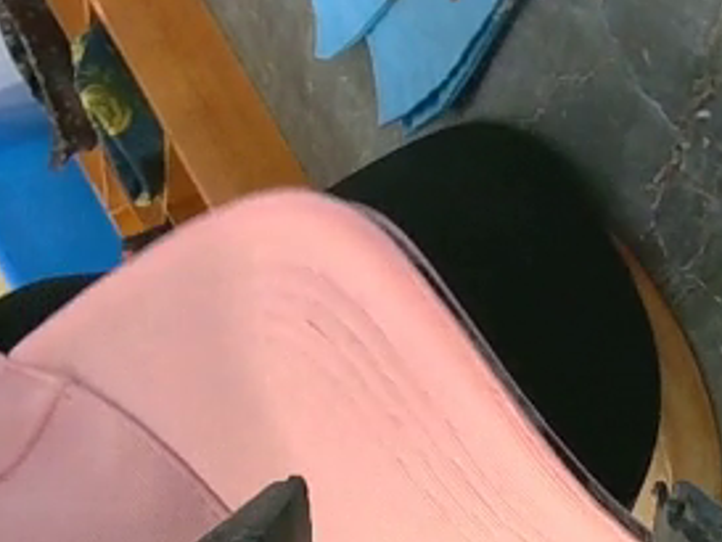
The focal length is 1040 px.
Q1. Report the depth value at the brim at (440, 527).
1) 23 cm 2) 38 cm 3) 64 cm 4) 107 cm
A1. 1

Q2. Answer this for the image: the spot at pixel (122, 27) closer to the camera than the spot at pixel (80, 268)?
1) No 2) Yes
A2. 2

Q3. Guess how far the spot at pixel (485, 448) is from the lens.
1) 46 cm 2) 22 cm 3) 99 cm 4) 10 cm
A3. 2

